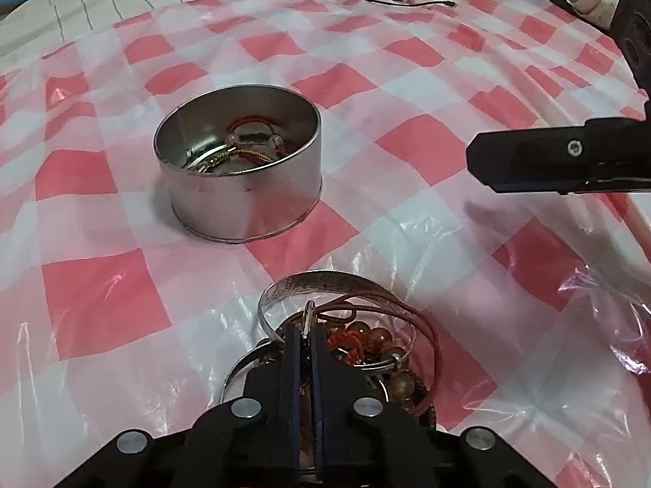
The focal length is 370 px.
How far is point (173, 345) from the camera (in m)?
0.151
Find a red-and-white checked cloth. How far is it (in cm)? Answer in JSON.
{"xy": [21, 305], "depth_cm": 14.0}
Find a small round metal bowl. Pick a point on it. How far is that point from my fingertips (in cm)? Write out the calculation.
Where the fingertips would meet: pixel (297, 339), depth: about 13.1 cm
Small round metal bowl: pixel (236, 203), depth: about 18.5 cm
Ahead = object depth - fingertip depth = 18.5 - 13.1 = 5.4 cm
Right of the fingertips: about -3.1 cm
Down from the fingertips: about -5.5 cm
Total distance = sqrt(ahead^2 + right^2 + down^2) = sqrt(5.4^2 + (-3.1)^2 + (-5.5)^2) = 8.3 cm
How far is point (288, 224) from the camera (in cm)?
21.0
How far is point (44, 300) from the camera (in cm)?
14.3
